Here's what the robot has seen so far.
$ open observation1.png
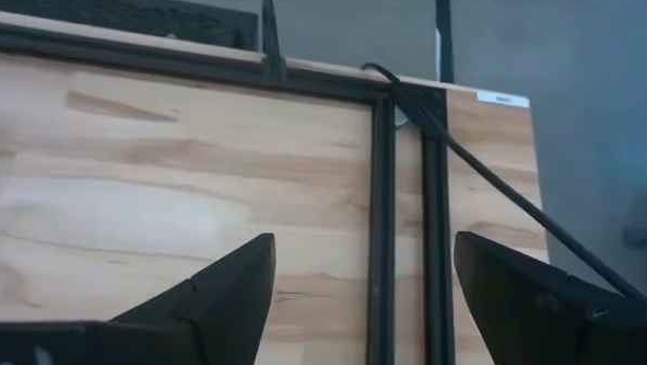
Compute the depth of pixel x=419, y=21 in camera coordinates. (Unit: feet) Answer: approximately 5.1 feet
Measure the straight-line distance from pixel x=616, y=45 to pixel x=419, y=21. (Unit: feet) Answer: approximately 3.5 feet
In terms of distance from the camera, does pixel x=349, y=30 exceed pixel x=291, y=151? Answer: yes
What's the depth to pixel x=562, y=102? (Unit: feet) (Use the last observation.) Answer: approximately 5.1 feet
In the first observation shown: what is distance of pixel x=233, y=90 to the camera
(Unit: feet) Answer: approximately 1.2 feet
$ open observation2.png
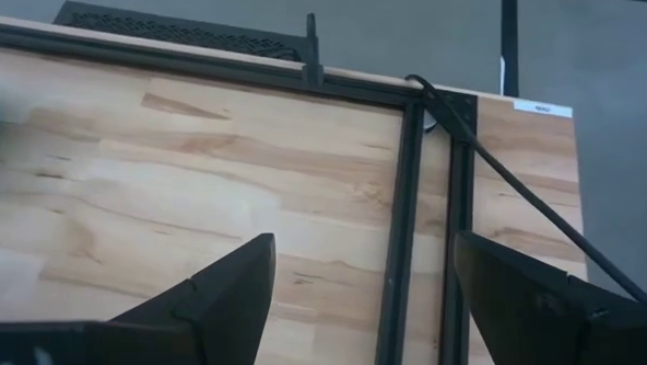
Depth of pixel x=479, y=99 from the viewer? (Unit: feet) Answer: approximately 1.3 feet
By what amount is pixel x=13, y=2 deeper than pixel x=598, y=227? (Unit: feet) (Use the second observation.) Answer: approximately 1.0 feet
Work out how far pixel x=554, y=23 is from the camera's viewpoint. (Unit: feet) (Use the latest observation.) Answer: approximately 5.3 feet
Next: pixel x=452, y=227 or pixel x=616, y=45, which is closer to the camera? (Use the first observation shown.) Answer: pixel x=452, y=227
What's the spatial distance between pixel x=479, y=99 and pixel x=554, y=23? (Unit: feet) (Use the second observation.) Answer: approximately 5.3 feet
